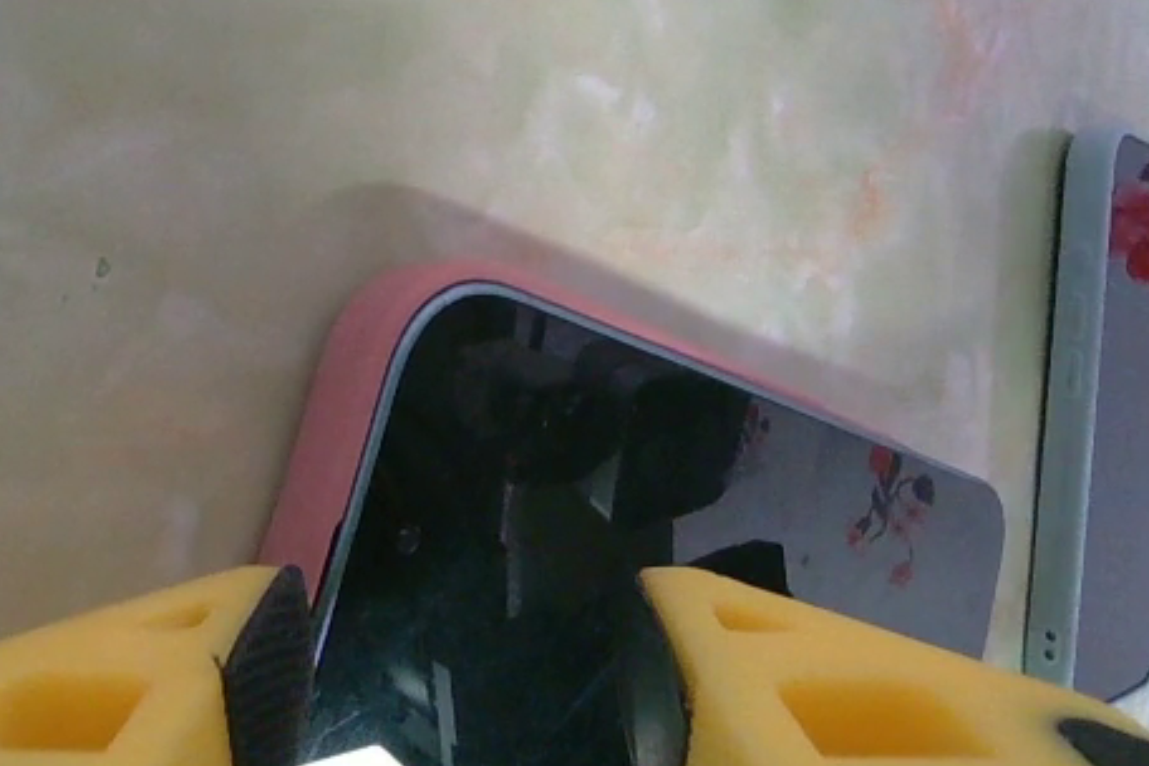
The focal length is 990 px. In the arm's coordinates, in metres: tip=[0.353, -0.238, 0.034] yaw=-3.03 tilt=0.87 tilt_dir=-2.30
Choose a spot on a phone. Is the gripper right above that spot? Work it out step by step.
Phone: pixel (1102, 507)
Going straight down, the gripper lands at: (386, 527)
Error right in the picture ~ 0.219 m
Error up in the picture ~ -0.031 m, ignoring height (the point only appears above the landing spot because of the viewpoint)
Picture right, in the arm's axes = (cos(yaw), sin(yaw)) = (cos(-3.03), sin(-3.03)) = (-0.994, -0.111)
Picture up, in the arm's axes = (-sin(yaw), cos(yaw)) = (0.111, -0.994)
Move = error right * picture right + error up * picture up = 0.219 * (-0.994, -0.111) + (-0.031) * (0.111, -0.994) = (-0.221, 0.007) m
Target = tip + move = (0.353, -0.238) + (-0.221, 0.007) = (0.132, -0.231) m
Distance to move = sqrt((-0.221)**2 + 0.007**2) = 0.221 m
Lined up (within 0.02 m)? 0.221 >= 0.02, so no
